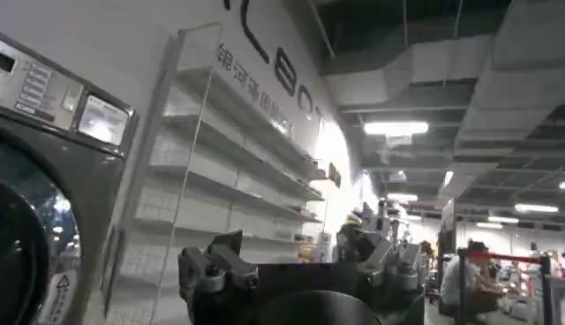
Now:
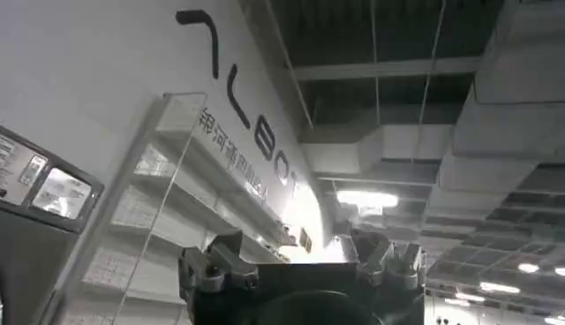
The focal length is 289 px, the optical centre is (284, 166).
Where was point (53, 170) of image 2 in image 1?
[90, 97]
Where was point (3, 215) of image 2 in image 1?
[57, 139]
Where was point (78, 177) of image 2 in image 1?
[114, 105]
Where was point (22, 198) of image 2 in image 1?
[69, 123]
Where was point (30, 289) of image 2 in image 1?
[95, 207]
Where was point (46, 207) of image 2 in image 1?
[91, 133]
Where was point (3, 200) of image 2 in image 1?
[53, 125]
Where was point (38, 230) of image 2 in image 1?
[89, 154]
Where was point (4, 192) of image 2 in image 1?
[52, 117]
